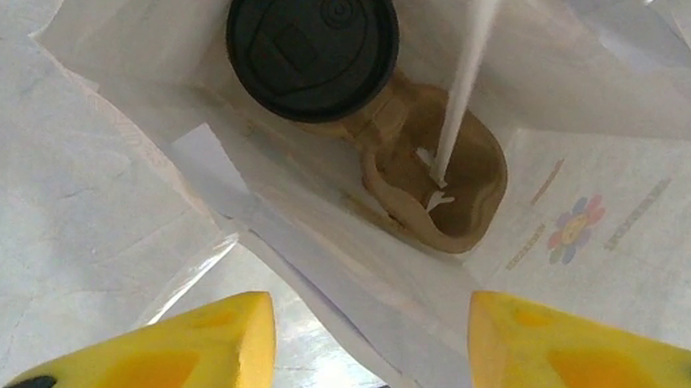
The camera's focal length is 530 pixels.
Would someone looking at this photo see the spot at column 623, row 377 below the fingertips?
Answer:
yes
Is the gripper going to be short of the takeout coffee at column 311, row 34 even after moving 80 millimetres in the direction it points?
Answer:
yes
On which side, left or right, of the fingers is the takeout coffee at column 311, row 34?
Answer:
left
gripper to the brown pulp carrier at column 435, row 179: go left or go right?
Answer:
right
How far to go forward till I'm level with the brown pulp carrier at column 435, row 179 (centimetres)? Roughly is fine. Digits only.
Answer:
27
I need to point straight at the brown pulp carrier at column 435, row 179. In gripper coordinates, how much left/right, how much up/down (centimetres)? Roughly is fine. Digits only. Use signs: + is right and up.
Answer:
(5, -14)
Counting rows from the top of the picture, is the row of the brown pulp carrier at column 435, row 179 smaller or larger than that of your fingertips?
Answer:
smaller
